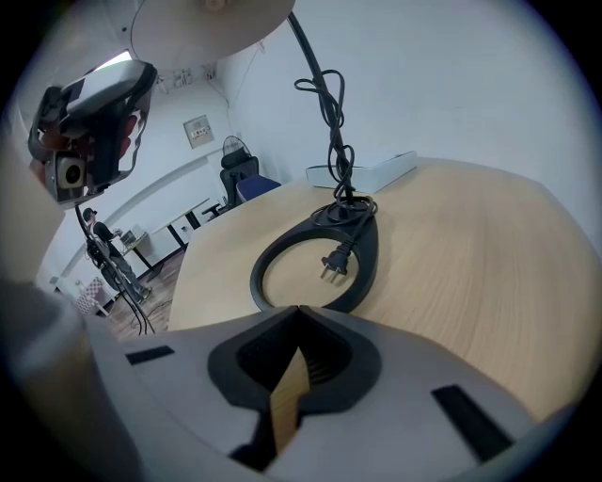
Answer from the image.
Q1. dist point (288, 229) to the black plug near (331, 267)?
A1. 14.3 centimeters

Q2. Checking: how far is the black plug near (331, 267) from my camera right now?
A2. 14.9 centimeters

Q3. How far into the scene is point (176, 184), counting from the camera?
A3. 198.2 centimeters

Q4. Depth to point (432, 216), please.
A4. 17.5 centimeters

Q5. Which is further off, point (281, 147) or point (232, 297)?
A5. Point (281, 147)

